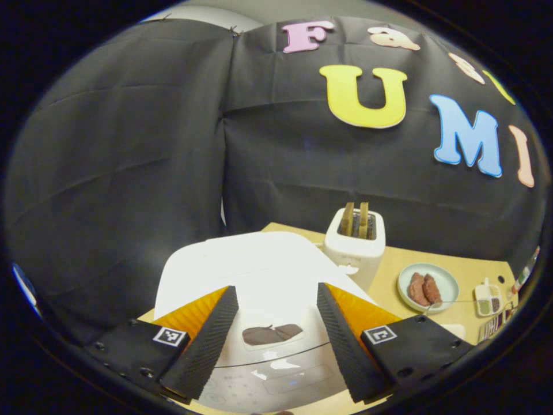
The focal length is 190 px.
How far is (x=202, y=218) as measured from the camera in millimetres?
853

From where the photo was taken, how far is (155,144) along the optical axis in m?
0.59

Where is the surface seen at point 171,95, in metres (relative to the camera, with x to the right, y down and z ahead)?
(-0.451, -0.554, 0.562)

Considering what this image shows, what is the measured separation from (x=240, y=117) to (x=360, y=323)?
2.981 ft

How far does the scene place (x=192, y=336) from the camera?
0.07 metres

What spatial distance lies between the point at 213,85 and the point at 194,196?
0.65 meters

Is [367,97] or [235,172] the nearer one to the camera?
[367,97]

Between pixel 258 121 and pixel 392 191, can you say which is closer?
pixel 392 191

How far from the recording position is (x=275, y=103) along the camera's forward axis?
2.207 ft

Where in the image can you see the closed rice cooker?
[256,276]

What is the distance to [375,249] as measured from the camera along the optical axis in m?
0.33

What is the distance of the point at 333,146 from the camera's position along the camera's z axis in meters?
0.64

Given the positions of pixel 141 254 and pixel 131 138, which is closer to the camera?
pixel 131 138

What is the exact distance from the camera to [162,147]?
61.9 centimetres

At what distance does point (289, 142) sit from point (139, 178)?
0.64 meters

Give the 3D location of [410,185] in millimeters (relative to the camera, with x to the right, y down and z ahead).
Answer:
(493, -92, 543)

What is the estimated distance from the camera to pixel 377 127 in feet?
1.73

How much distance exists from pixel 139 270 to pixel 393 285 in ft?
3.26
